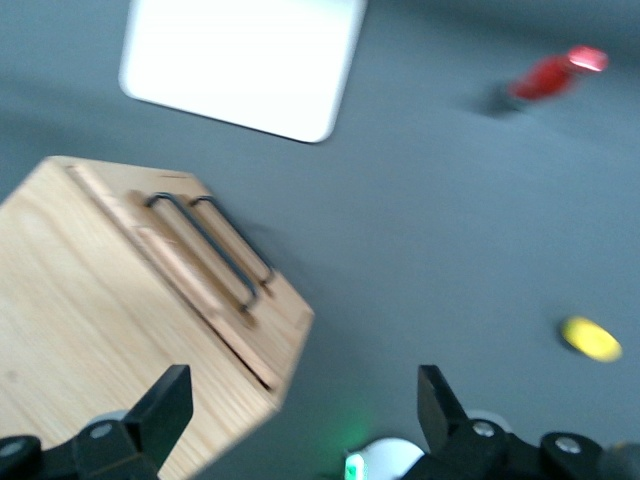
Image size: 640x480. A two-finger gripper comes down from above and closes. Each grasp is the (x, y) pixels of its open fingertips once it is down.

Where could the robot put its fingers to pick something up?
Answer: [[558, 52], [577, 91]]

